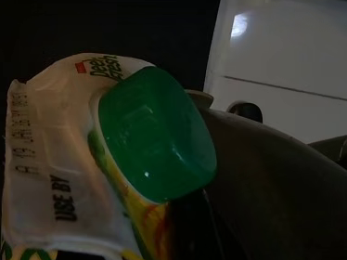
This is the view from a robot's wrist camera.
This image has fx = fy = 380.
the depth at the carton at [72, 193]? A rough figure will do.
roughly 7cm

the depth at the green cap at [151, 135]? A rough figure will do.
roughly 7cm

What's the green cap at [151, 135]'s width? A rough figure will do.
roughly 2cm

